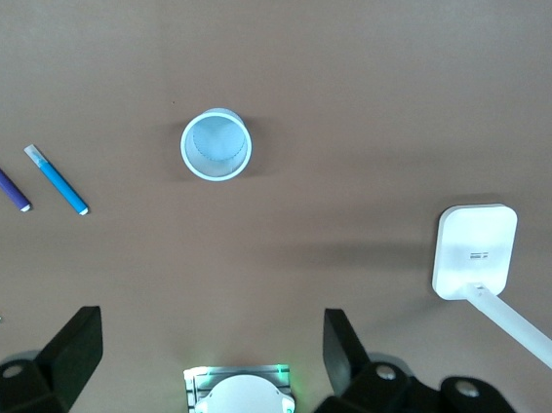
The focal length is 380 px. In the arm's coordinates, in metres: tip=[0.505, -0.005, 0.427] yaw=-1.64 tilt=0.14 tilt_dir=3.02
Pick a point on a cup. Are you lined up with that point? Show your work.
Cup: at (216, 145)
Where the gripper would land: (234, 149)
Gap right in the image ≈ -0.026 m
Gap up in the image ≈ 0.005 m
Image right, in the arm's axes = (cos(yaw), sin(yaw)) = (cos(-1.64), sin(-1.64)) = (-0.069, -0.998)
Image up, in the arm's axes = (-sin(yaw), cos(yaw)) = (0.998, -0.069)
Move = gap right × image right + gap up × image up = -0.026 × (-0.069, -0.998) + 0.005 × (0.998, -0.069) = (0.007, 0.026) m
Target = tip + move = (0.505, -0.005) + (0.007, 0.026) = (0.512, 0.021) m
Distance to move = √(0.007² + 0.026²) = 0.027 m
Lined up (within 0.02 m)? 0.027 ≥ 0.02, so no
